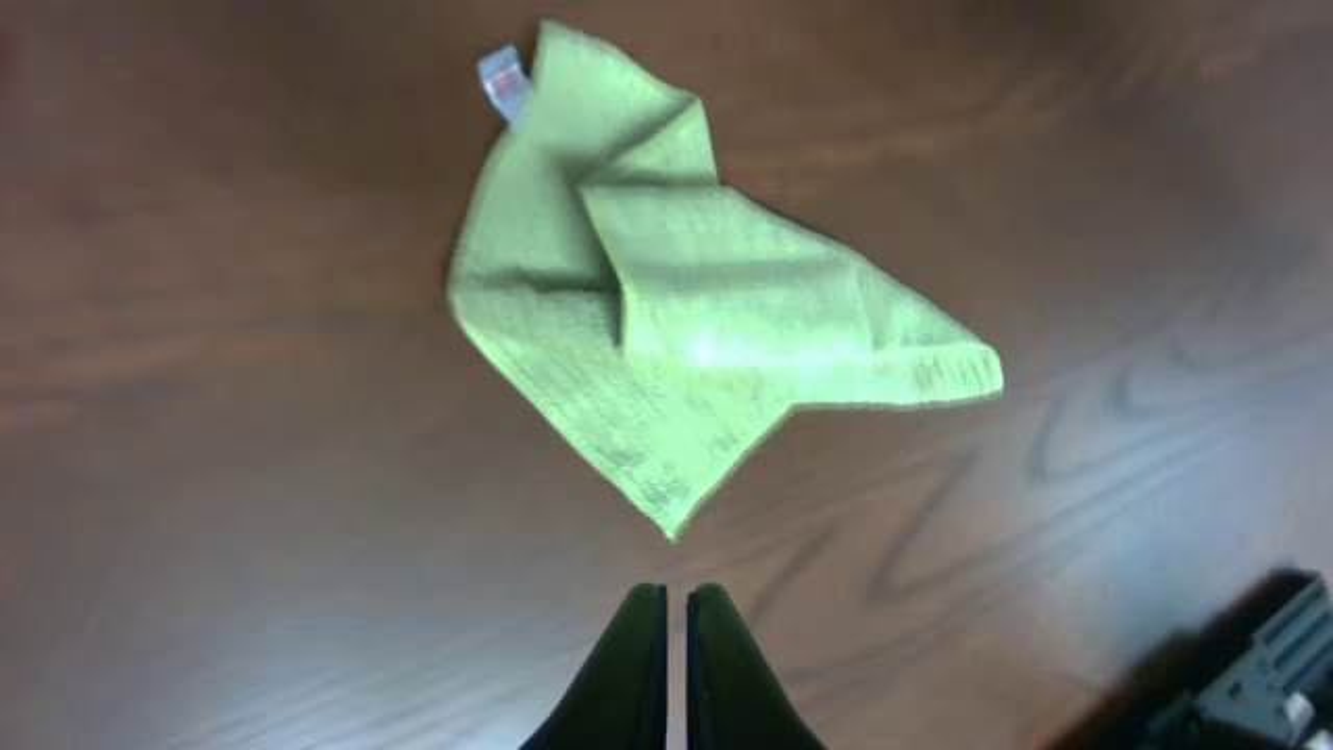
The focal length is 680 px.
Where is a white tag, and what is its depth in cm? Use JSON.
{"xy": [507, 84], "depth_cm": 32.2}
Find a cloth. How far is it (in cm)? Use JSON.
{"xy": [613, 303], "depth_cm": 30.7}
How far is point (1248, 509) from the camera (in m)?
0.509
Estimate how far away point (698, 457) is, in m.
0.344
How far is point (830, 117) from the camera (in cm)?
39.3
